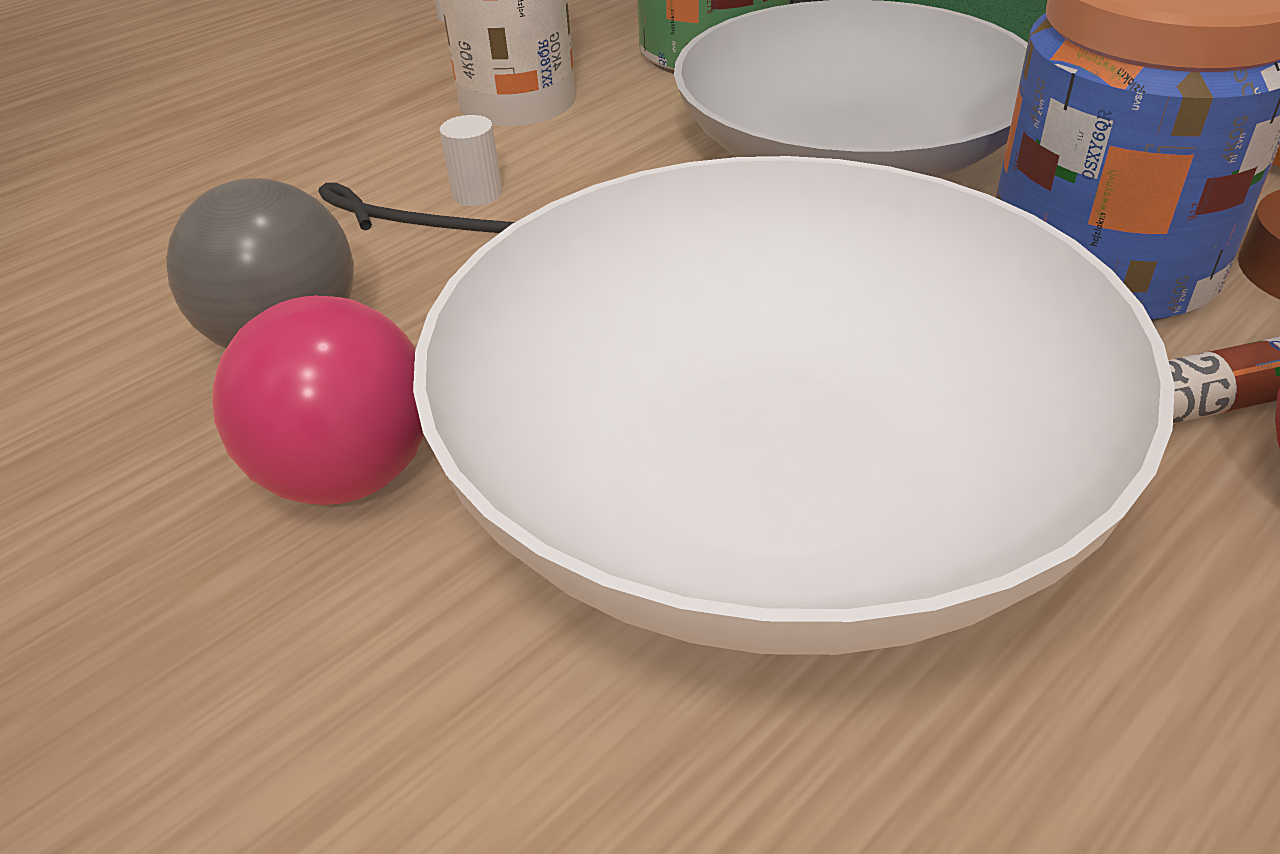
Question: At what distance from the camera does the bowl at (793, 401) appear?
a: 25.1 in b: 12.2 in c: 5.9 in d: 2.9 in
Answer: b

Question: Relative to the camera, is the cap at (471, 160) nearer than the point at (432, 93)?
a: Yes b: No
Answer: a

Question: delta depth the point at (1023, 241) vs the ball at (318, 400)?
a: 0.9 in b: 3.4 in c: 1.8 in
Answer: c

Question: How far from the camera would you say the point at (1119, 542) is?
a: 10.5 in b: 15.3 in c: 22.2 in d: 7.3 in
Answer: a

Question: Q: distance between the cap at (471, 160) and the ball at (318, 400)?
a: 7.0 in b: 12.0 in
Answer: a

